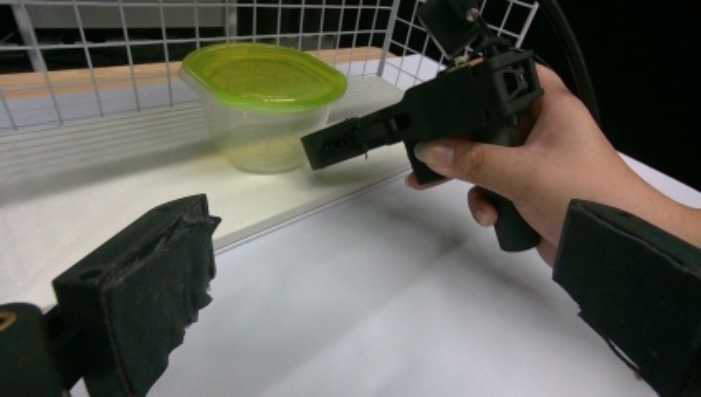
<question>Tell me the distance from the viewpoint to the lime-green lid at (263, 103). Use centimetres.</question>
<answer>20.9 centimetres</answer>
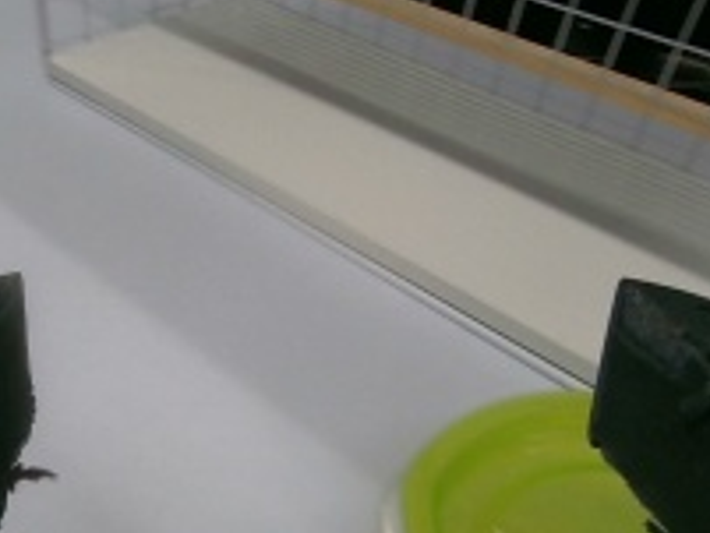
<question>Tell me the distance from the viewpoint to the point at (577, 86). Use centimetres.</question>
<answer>47.5 centimetres</answer>
